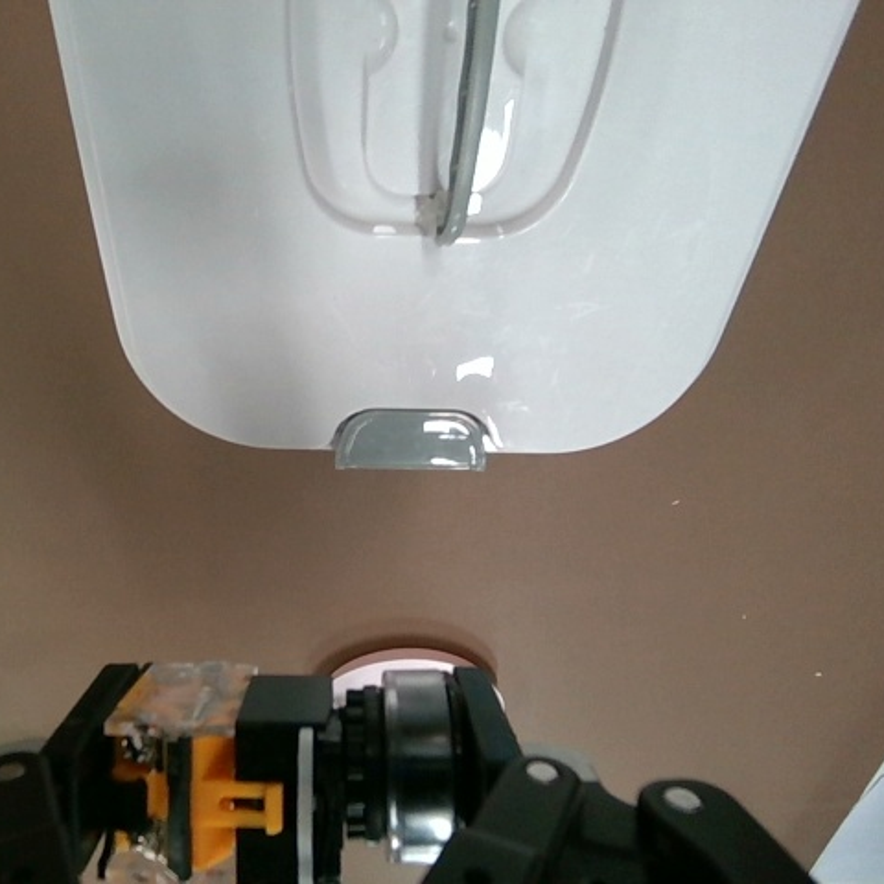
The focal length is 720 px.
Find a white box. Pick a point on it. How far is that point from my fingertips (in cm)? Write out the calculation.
Where the fingertips would meet: pixel (294, 719), depth ≈ 16.4 cm
White box: pixel (277, 277), depth ≈ 25.7 cm
Forward = object depth − fingertip depth = 25.7 − 16.4 = 9.3 cm
Right of the fingertips ≈ -1.2 cm
Down from the fingertips ≈ -12.4 cm
Total distance = √(forward² + right² + down²) = √(9.3² + (-1.2)² + (-12.4)²) = 15.5 cm
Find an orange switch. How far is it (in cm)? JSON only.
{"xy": [210, 796], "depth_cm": 11.9}
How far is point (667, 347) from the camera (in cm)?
27.3
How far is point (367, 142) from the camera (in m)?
0.230
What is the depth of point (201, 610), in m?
0.605
